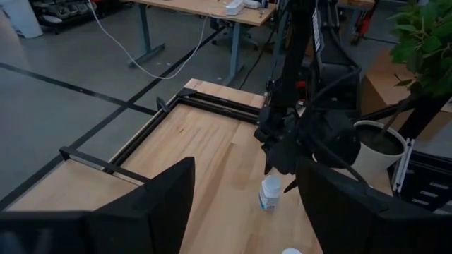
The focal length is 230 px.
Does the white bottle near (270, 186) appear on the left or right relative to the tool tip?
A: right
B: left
A
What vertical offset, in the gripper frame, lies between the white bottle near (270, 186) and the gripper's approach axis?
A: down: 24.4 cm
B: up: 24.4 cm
A
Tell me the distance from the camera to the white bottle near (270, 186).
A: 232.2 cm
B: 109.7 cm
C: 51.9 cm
C
